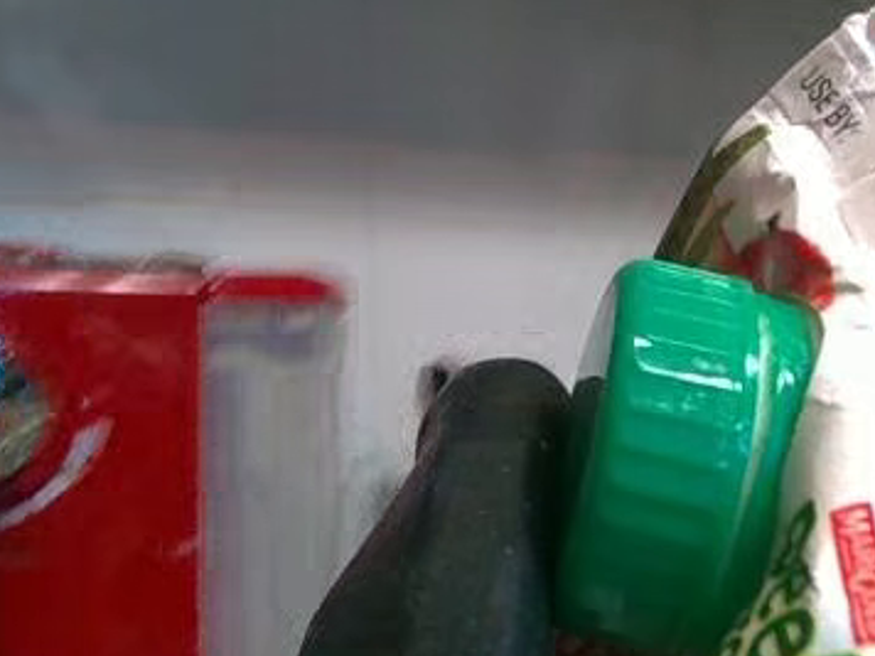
How long is the green screw cap at (682, 445) at its longest point? Answer in inches. Roughly is fine. Number only.
1

Which is the far one, the red appliance at (40, 519) or the green screw cap at (682, 445)?
red appliance

